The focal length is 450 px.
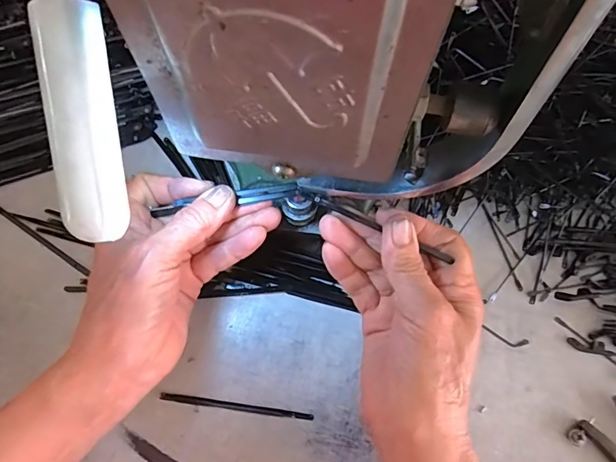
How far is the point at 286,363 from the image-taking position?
0.302 m

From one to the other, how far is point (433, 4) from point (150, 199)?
0.696ft

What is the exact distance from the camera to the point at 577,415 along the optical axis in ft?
0.945

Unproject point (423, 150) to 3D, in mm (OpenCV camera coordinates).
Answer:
(59, -41, 230)

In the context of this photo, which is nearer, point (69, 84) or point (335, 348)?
point (69, 84)

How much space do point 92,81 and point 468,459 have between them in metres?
0.231

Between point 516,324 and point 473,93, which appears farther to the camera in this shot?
point 516,324

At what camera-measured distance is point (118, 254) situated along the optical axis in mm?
238

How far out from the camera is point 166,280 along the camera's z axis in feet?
0.770

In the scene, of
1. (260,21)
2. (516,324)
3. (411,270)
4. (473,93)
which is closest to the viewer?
(260,21)

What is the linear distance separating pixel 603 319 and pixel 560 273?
1.56 inches

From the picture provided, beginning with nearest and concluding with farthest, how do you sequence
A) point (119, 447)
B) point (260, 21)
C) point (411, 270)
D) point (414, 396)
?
1. point (260, 21)
2. point (414, 396)
3. point (411, 270)
4. point (119, 447)

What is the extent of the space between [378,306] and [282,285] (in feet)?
0.252

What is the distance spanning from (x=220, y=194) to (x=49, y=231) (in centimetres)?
16.4

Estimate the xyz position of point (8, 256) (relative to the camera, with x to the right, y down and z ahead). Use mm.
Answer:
(-220, 19, 330)

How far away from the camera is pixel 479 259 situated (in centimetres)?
33.2

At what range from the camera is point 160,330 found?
0.771ft

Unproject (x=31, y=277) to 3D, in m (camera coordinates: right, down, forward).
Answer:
(-0.201, 0.034, 0.325)

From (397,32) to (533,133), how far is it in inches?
9.61

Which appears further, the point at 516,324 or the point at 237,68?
the point at 516,324

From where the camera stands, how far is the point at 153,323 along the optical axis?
0.754 ft

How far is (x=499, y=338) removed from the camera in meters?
0.310

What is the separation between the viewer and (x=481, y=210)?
0.342 m
